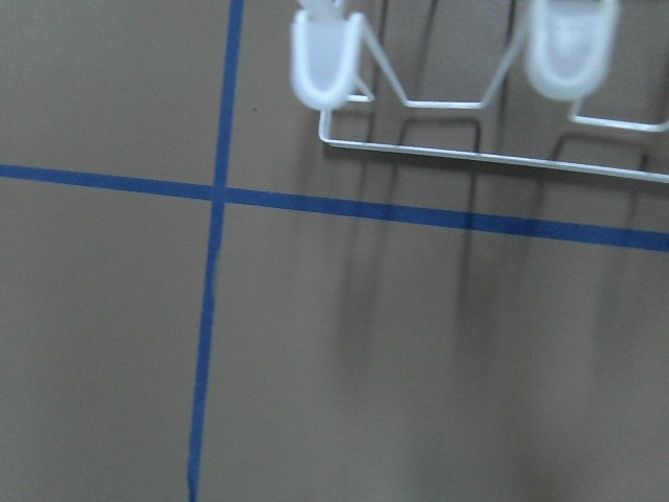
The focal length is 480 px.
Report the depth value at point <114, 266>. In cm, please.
34.8
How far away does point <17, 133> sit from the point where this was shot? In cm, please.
36.9
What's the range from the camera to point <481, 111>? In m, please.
0.275
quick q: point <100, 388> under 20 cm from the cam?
nope
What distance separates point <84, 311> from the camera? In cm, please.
35.7
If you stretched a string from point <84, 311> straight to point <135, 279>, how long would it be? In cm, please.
5.1
